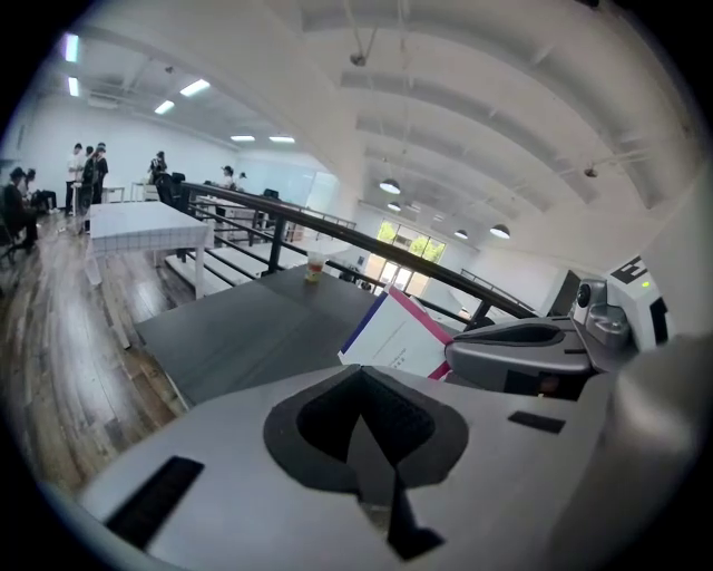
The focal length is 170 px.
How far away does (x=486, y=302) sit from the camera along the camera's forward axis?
0.873 m

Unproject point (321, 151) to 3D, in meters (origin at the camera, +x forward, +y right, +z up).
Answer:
(3.047, -0.791, 2.799)

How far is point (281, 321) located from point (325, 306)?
186 mm

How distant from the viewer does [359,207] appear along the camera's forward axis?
6495 millimetres

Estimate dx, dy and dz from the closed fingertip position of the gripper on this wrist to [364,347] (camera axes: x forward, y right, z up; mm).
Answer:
(76, -1, -22)

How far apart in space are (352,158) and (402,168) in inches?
63.92

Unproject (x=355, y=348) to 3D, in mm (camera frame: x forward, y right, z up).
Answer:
(195, -3, -80)

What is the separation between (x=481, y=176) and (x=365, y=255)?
504.3cm

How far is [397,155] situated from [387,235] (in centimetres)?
296.9

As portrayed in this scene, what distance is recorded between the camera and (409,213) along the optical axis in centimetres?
619.3

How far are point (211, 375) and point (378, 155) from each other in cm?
601.3

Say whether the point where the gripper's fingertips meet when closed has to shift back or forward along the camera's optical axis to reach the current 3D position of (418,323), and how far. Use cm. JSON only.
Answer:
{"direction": "forward", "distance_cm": 4.0}

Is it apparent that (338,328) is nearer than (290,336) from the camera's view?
No

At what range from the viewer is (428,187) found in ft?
16.862

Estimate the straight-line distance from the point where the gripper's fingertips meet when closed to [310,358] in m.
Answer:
0.298

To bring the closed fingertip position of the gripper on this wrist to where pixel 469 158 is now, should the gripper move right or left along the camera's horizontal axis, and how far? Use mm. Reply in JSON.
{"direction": "right", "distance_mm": 2638}

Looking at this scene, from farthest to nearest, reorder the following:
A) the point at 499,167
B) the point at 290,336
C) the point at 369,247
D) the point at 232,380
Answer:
the point at 499,167, the point at 369,247, the point at 290,336, the point at 232,380

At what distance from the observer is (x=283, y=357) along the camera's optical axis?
32.9 centimetres

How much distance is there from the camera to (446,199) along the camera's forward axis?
5.212 m

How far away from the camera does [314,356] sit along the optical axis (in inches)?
14.43

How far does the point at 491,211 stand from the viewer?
4411 mm

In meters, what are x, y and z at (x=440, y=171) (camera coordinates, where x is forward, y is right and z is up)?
(4.006, 2.325, 3.131)

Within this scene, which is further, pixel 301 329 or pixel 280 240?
pixel 280 240

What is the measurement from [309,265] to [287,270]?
4.09 inches

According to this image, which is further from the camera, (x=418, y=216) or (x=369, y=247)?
(x=418, y=216)

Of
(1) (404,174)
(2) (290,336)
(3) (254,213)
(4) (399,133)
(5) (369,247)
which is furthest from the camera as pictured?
(1) (404,174)

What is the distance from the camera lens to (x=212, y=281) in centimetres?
140.3
